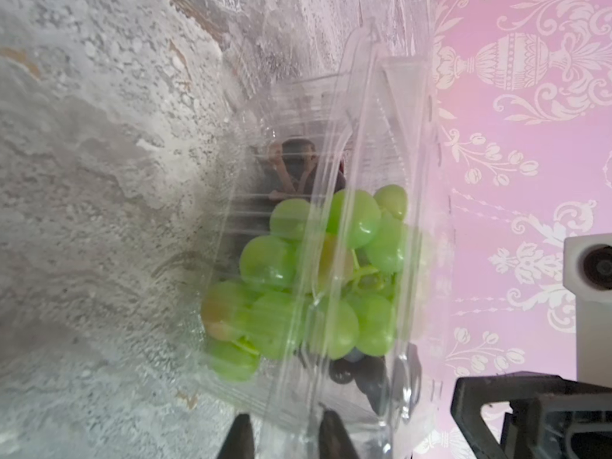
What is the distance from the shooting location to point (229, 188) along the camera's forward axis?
15.8cm

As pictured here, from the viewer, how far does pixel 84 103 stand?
0.321 feet

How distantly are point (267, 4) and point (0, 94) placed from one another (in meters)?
0.122

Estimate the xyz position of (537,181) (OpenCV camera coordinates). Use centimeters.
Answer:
(33.8, -6.8, 59.2)

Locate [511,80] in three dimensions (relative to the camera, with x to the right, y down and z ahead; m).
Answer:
(0.310, -0.212, 0.601)

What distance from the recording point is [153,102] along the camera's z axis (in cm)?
11.8

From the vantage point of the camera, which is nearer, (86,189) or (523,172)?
(86,189)

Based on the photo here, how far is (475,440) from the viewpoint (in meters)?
0.168

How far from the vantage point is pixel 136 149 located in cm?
11.4

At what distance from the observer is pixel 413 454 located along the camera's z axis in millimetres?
676

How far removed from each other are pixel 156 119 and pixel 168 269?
4.6 centimetres

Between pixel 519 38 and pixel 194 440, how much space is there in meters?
0.669

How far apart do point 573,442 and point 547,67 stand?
0.565m

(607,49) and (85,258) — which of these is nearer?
(85,258)

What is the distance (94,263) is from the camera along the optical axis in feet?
0.345

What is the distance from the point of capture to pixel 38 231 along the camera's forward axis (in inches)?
3.57

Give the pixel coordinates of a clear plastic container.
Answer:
(401,119)

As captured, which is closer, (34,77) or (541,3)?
(34,77)
